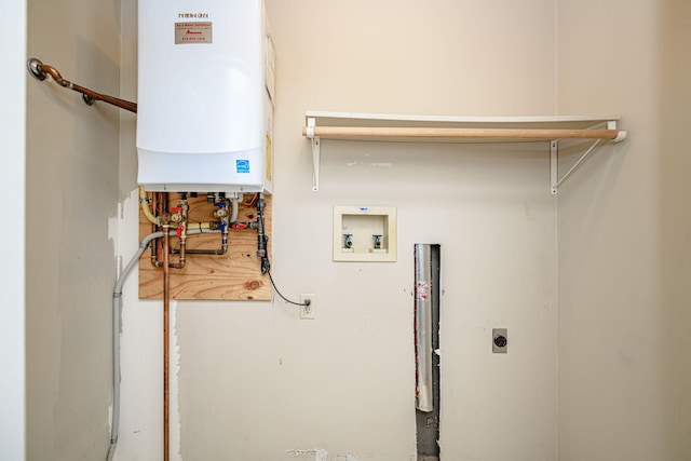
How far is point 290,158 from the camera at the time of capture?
1.32m

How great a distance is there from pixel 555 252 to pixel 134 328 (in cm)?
178

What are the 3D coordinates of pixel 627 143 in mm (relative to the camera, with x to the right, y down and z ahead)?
(950, -294, 1068)

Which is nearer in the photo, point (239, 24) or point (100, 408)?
point (239, 24)

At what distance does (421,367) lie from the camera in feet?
4.25

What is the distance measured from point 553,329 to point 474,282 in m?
0.39

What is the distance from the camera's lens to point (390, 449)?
1.30m

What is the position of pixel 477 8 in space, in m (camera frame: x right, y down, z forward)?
(0.56, -0.94, 1.34)

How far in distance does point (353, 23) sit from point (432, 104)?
47cm

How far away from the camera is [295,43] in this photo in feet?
4.32

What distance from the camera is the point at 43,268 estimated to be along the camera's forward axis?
934 mm

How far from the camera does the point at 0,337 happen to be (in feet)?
2.79

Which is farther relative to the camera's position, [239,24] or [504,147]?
[504,147]

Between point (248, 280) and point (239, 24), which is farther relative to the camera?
point (248, 280)

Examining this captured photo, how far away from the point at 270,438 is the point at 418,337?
0.73m

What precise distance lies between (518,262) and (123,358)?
167cm

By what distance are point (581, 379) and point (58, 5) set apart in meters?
2.22

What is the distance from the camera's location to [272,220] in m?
1.31

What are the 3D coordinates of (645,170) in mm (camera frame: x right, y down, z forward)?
(949, -192, 1006)

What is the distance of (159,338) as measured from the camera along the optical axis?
4.25 feet

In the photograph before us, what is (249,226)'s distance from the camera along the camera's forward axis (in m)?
1.25
